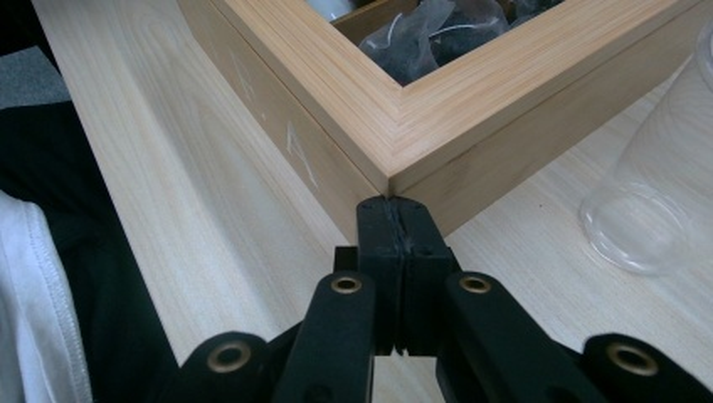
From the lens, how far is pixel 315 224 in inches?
7.32

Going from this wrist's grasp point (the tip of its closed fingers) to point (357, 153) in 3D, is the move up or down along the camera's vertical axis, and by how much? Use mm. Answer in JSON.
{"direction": "up", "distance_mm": 20}

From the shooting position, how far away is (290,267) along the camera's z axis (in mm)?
175

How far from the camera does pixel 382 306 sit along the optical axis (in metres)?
0.078

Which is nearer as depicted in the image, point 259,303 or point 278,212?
point 259,303

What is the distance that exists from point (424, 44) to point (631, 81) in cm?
10.5

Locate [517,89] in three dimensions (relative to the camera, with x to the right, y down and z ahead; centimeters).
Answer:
(4.9, -3.4, 11.1)

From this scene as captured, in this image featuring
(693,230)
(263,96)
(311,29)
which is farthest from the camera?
(263,96)

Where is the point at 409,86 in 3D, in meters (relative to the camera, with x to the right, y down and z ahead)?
(0.016, -0.035, 0.112)

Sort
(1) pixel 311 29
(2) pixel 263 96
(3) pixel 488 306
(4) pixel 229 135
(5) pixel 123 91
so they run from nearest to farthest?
(3) pixel 488 306 < (1) pixel 311 29 < (2) pixel 263 96 < (4) pixel 229 135 < (5) pixel 123 91

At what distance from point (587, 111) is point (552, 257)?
7.0 centimetres

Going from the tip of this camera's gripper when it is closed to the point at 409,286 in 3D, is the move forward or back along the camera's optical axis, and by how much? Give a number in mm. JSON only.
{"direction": "back", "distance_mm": 36}

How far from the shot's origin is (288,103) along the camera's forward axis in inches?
5.05

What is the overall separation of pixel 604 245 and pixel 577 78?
85 mm

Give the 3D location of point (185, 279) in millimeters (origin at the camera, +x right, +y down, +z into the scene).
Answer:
(-81, 38, 174)

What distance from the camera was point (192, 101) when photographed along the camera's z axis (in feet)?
0.768

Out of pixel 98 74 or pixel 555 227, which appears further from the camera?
pixel 98 74

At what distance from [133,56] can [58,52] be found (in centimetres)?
5.8

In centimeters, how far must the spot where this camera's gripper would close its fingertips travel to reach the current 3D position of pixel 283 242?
8.4

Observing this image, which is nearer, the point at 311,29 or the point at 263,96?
the point at 311,29

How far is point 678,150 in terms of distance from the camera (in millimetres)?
119

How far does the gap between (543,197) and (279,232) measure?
0.137 metres

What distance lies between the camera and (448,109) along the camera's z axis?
10.7 centimetres

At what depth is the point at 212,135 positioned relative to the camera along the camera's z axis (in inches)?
8.62

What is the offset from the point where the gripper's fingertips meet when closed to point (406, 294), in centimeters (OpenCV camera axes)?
(0.2, 1.3, -3.6)

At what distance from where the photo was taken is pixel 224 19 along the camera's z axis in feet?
0.509

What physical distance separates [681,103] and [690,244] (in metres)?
0.061
